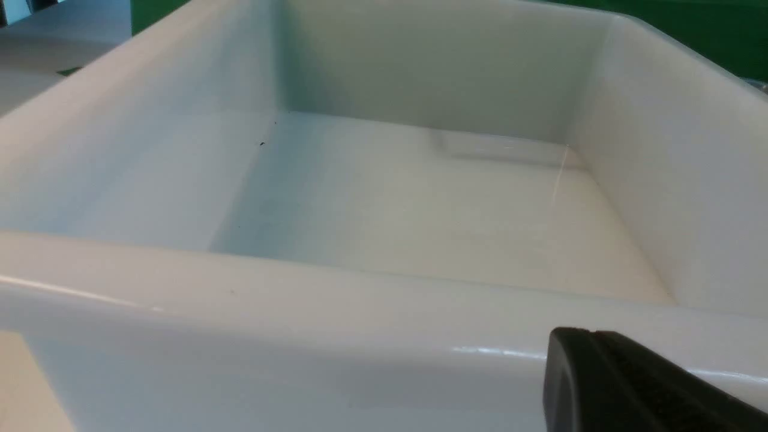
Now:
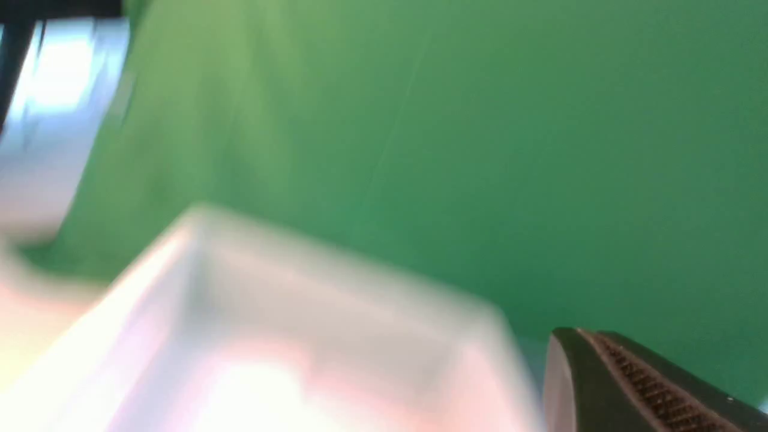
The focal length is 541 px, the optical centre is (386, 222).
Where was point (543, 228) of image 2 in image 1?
out of view
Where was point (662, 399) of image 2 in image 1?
on the gripper
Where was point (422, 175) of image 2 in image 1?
out of view
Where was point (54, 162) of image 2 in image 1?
[102, 24]
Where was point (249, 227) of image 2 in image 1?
out of view
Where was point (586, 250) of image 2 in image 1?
out of view
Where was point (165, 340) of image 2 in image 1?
[265, 115]
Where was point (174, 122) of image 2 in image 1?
out of view
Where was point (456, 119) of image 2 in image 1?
out of view
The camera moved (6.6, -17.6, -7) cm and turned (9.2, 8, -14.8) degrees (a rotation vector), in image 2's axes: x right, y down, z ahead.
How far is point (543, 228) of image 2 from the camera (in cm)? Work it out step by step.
Same point in image 1: out of view, so can't triangulate
Estimated depth: about 66.6 cm
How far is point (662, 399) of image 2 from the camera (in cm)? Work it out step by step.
Same point in image 1: it moves with the camera, so can't triangulate
Estimated depth: about 8.7 cm
